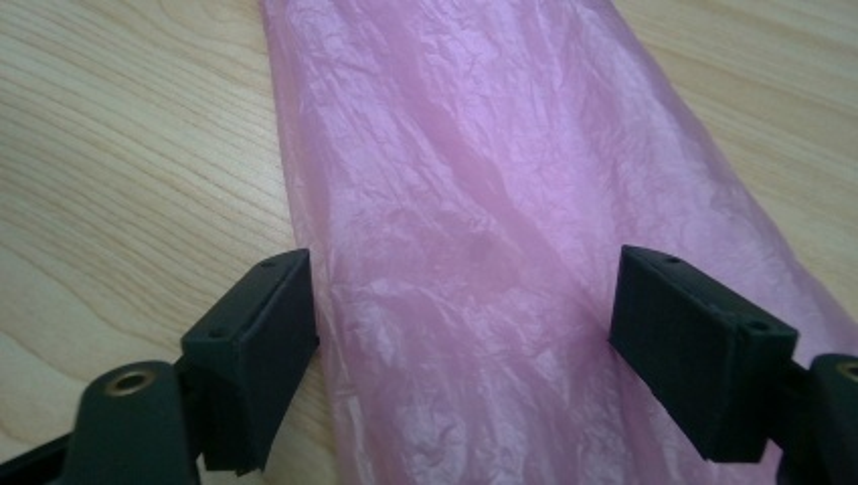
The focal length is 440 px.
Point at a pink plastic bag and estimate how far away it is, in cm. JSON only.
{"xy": [486, 203], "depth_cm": 10.0}
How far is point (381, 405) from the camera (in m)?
0.081
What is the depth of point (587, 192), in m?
0.121
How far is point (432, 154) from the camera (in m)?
0.108
